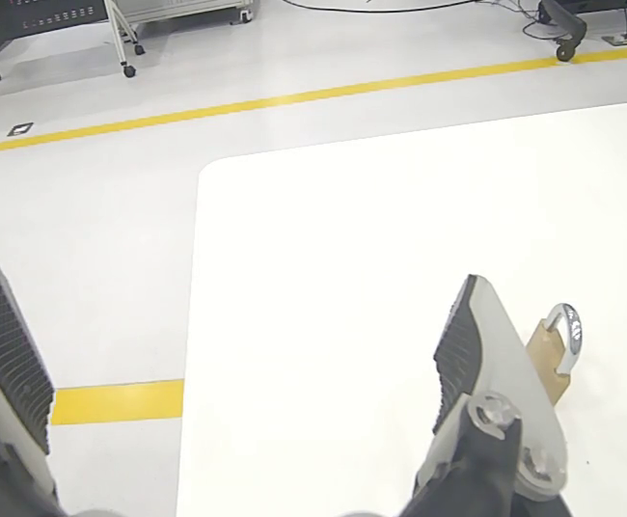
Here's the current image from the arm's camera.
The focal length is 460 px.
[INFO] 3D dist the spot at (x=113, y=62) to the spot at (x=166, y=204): 5.3 ft
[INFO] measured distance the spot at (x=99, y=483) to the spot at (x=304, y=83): 6.4 ft
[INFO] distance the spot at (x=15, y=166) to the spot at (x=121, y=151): 1.7 ft
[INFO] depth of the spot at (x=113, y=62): 8.8 ft
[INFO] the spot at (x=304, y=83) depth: 7.5 ft
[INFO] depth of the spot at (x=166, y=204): 5.4 ft
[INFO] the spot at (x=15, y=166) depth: 6.3 ft
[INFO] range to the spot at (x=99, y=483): 3.2 ft
